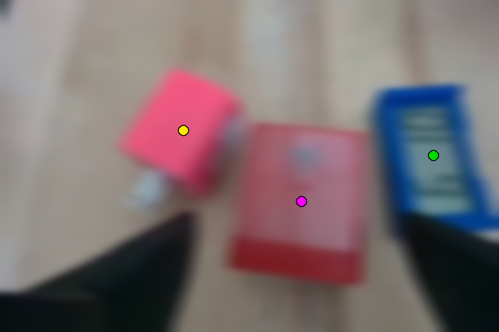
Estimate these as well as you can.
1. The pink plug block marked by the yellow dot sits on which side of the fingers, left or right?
Left
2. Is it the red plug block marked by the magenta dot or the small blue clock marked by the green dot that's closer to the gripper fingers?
The red plug block
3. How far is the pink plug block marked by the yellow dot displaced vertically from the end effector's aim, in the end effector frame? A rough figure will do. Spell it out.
Twenty-six millimetres up
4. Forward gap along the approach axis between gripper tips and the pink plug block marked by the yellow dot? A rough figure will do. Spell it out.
Twenty-three millimetres
